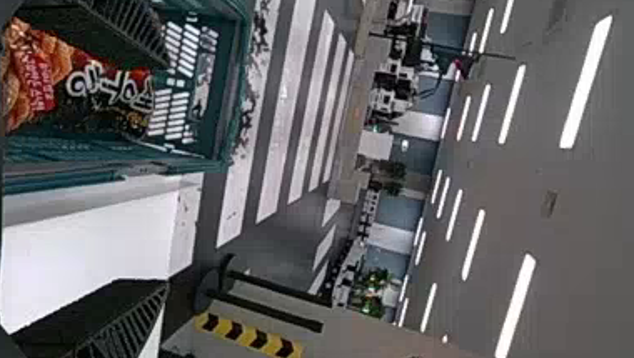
Determine whether point <618, 190> is located at a distance greater than 6 m from the camera.
Answer: Nope
In this picture, how far from the camera is point <588, 97>? Answer in a sentence.
Answer: Point <588, 97> sits 3.49 m from the camera.
Please tell me the depth of point <374, 107> as seen from the camera. Answer in a sentence.
Answer: Relative to the camera, point <374, 107> sits at a depth of 9.04 m.
Camera-to-point <27, 94> range? Answer in a sentence.
Answer: The range from the camera to point <27, 94> is 0.31 m.
